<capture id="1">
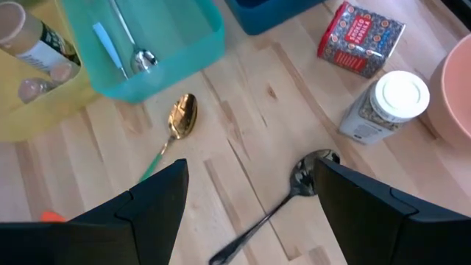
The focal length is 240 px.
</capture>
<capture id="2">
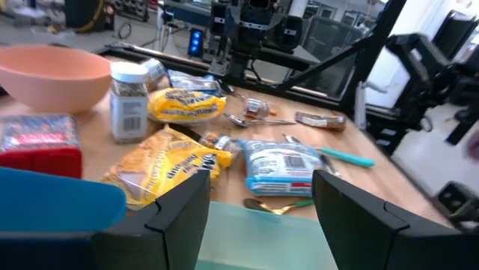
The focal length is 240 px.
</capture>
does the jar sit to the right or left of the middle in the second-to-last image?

right

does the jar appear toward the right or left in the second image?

left

